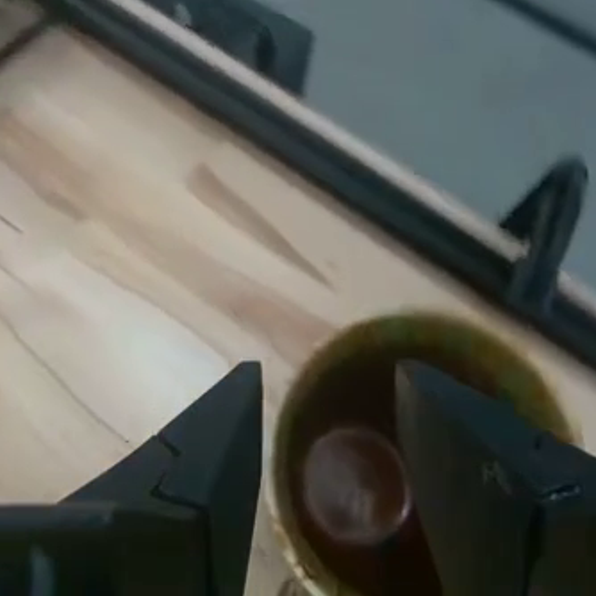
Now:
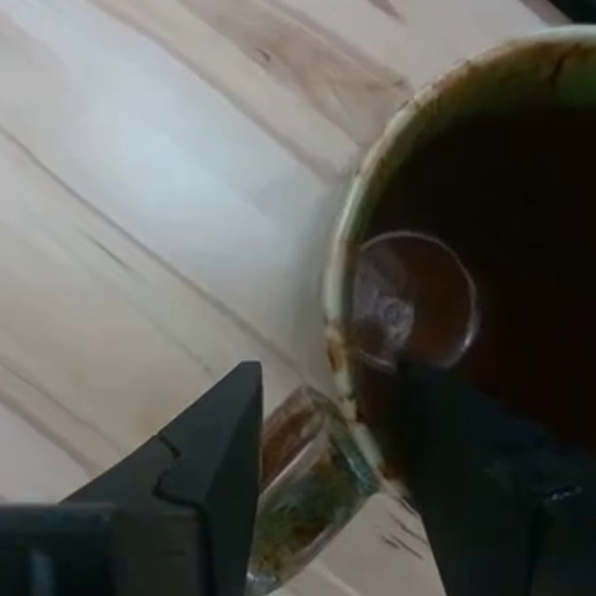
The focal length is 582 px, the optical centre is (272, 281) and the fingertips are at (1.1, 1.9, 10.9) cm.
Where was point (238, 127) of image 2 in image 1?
[217, 366]
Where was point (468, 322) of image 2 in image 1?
[404, 494]
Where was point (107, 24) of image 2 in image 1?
[128, 298]
